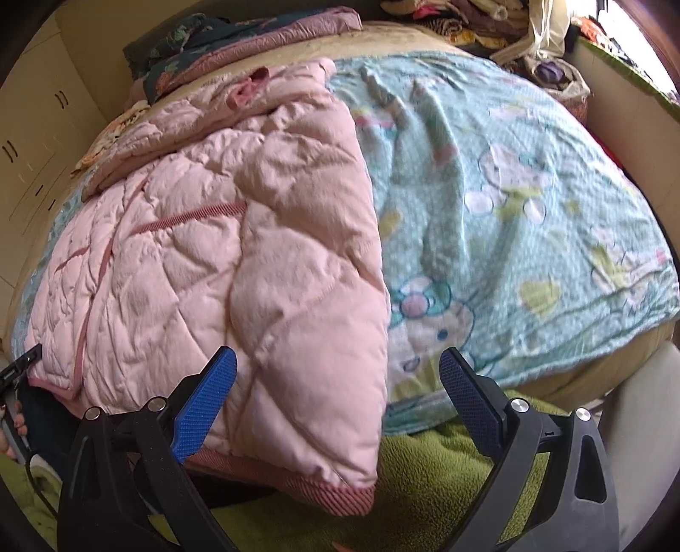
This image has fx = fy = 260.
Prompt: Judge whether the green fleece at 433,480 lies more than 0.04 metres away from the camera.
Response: Yes.

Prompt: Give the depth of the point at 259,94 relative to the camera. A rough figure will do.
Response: 0.27 metres.

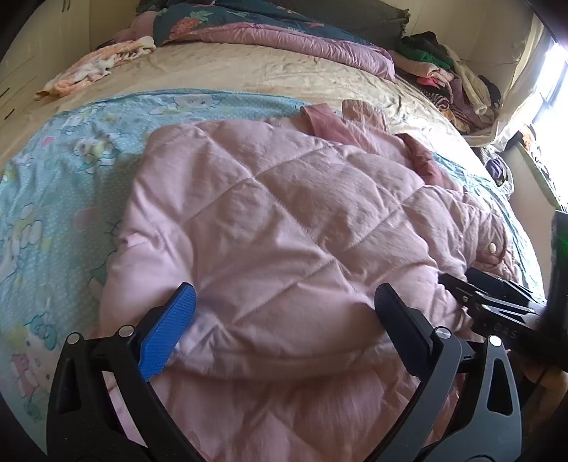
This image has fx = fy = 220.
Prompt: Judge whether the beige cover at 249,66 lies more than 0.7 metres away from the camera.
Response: No.

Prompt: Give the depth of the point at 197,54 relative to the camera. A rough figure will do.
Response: 0.52 metres.

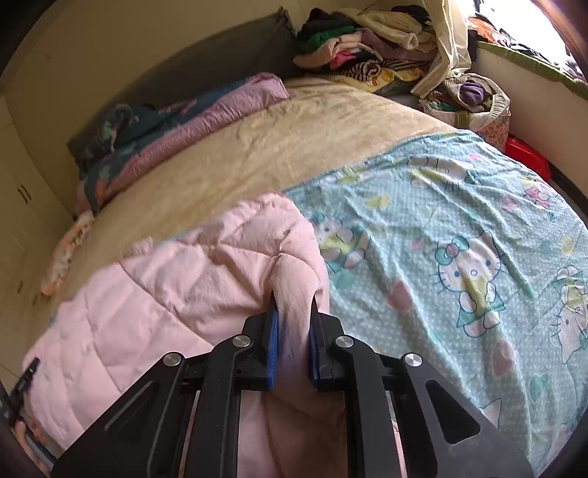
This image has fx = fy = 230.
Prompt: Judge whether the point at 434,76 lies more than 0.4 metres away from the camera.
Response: Yes.

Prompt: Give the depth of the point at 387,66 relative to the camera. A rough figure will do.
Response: 0.95 metres.

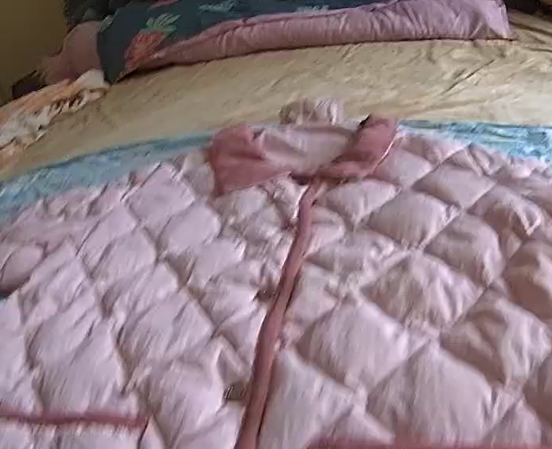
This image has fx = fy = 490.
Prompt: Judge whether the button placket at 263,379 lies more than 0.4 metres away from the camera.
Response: No.

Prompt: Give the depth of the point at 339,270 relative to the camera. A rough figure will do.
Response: 0.38 metres.

